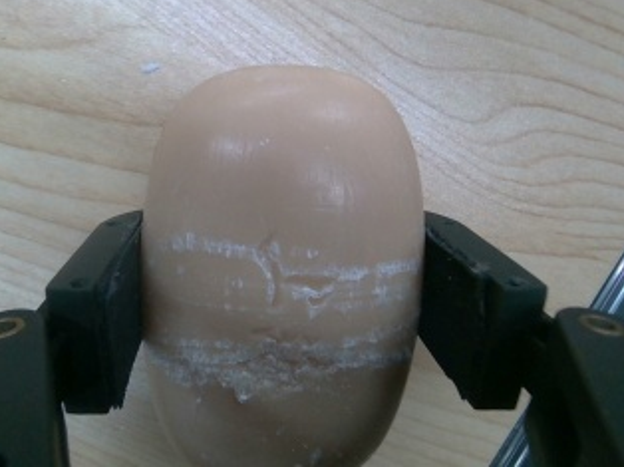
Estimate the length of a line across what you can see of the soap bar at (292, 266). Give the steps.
Actual span ≈ 5.0 cm
Edges: (144, 266), (420, 266)
Span in pixels = 420 - 144 = 276 px
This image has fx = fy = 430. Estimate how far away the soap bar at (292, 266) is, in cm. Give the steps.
Depth = focal length · actual span / span in pixels = 430 · 5.0 / 276 = 7.8 cm
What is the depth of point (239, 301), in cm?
7.2
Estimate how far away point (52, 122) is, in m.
0.11
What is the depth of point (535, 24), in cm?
10.6
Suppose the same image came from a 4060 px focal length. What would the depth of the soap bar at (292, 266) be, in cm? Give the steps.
Depth = focal length · actual span / span in pixels = 4060 · 5.0 / 276 = 73.6 cm
